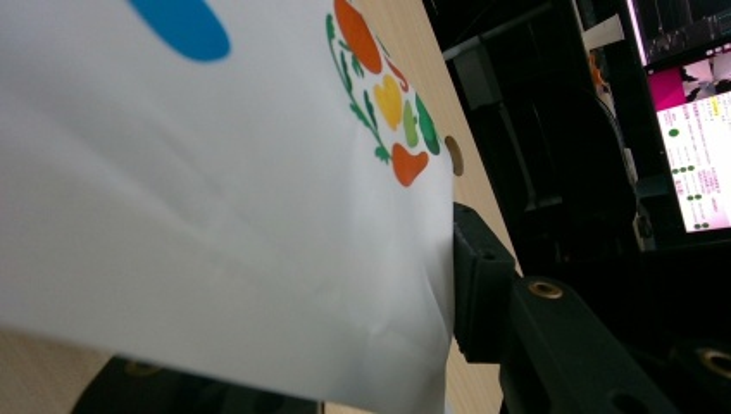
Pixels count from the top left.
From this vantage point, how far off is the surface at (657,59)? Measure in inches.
86.2 inches

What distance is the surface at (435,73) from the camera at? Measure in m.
0.445 meters

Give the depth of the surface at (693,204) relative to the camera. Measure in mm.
2210 millimeters

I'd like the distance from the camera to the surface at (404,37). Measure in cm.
39.9 centimeters

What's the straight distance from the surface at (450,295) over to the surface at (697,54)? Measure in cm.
287.9 centimeters

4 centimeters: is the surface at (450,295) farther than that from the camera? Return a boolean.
True

